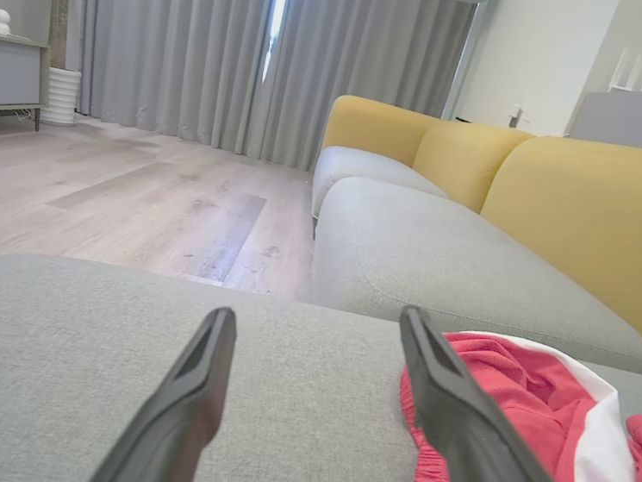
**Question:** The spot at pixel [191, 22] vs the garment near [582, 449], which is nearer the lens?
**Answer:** garment near [582, 449]

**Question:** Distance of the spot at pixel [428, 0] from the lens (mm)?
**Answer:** 3394

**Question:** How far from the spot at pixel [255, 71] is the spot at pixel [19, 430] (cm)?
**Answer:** 362.7

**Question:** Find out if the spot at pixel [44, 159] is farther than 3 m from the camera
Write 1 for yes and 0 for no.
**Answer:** 0

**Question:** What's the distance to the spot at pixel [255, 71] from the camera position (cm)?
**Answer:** 351.0

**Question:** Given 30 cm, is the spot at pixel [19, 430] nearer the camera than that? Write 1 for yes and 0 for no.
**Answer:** 1

